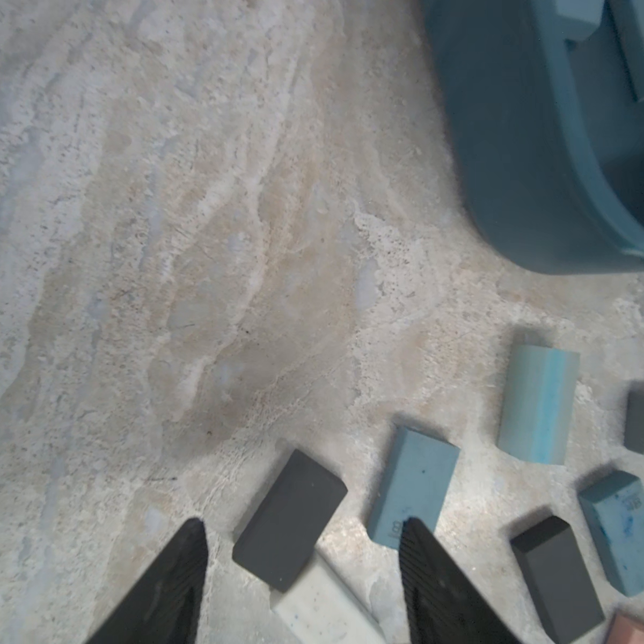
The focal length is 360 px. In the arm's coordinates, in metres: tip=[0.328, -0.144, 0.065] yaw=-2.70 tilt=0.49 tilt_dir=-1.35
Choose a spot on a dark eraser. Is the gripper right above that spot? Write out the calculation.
Dark eraser: pixel (304, 497)
Where the gripper would land: (292, 469)
Offset right in the picture: about 0.005 m
Offset up in the picture: about -0.010 m
Picture right, in the arm's axes = (cos(yaw), sin(yaw)) = (cos(-2.70), sin(-2.70)) = (-0.904, -0.427)
Picture up, in the arm's axes = (-sin(yaw), cos(yaw)) = (0.427, -0.904)
Move = offset right * picture right + offset up * picture up = 0.005 * (-0.904, -0.427) + (-0.010) * (0.427, -0.904) = (-0.009, 0.007) m
Target = tip + move = (0.328, -0.144) + (-0.009, 0.007) = (0.319, -0.137) m
Distance to move = sqrt((-0.009)^2 + 0.007^2) = 0.011 m
Lined up (within 0.02 m)? 0.011 < 0.02, so yes
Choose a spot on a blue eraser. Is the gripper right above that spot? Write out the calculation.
Blue eraser: pixel (422, 459)
Where the gripper would land: (292, 469)
Offset right in the picture: about 0.052 m
Offset up in the picture: about 0.002 m
Picture right, in the arm's axes = (cos(yaw), sin(yaw)) = (cos(-2.70), sin(-2.70)) = (-0.904, -0.427)
Picture up, in the arm's axes = (-sin(yaw), cos(yaw)) = (0.427, -0.904)
Move = offset right * picture right + offset up * picture up = 0.052 * (-0.904, -0.427) + 0.002 * (0.427, -0.904) = (-0.046, -0.024) m
Target = tip + move = (0.328, -0.144) + (-0.046, -0.024) = (0.282, -0.168) m
Distance to move = sqrt((-0.046)^2 + (-0.024)^2) = 0.052 m
Lined up (within 0.02 m)? 0.052 >= 0.02, so no
